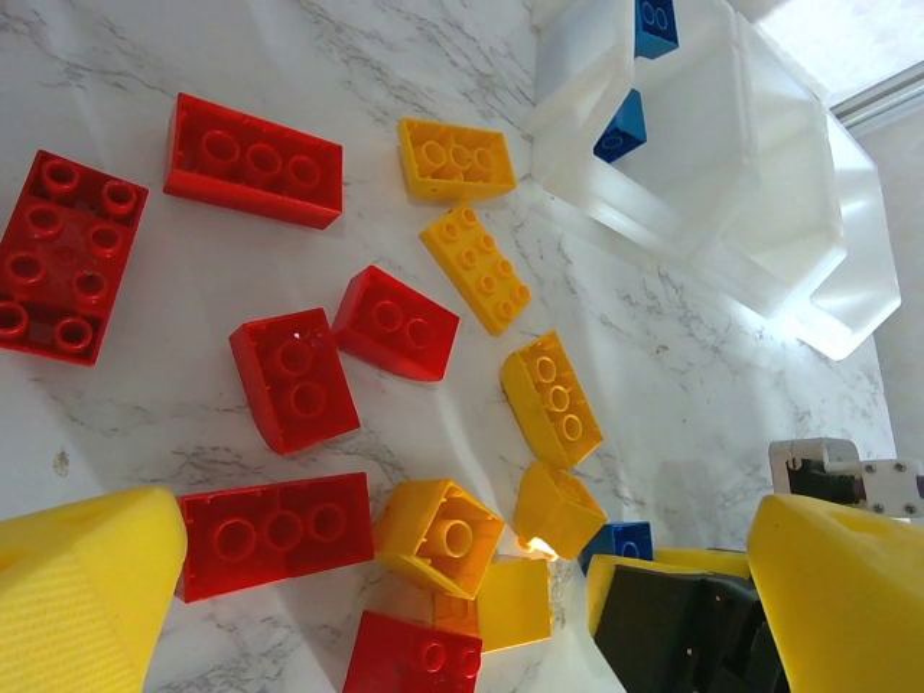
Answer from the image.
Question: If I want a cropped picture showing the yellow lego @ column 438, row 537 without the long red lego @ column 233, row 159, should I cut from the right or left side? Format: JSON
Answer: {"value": "left"}

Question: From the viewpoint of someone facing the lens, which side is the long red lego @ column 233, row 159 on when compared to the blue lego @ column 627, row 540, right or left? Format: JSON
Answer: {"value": "right"}

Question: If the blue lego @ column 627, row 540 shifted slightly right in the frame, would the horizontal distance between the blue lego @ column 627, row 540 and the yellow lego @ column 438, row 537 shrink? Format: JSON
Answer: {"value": "no"}

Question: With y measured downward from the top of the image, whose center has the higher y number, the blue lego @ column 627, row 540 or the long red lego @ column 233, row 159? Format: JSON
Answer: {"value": "the blue lego"}

